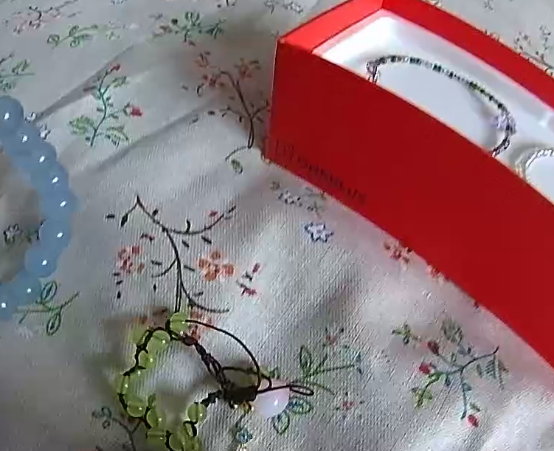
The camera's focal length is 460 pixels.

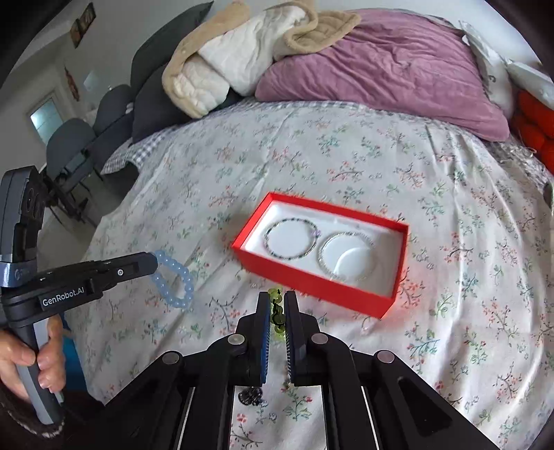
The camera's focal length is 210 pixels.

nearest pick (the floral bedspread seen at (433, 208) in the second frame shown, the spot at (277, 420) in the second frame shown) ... spot at (277, 420) in the second frame shown
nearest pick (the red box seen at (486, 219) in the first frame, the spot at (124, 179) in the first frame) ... red box seen at (486, 219) in the first frame
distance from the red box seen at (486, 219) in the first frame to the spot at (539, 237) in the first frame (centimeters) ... 1.9
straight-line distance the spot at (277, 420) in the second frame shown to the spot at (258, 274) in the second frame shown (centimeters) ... 17.6
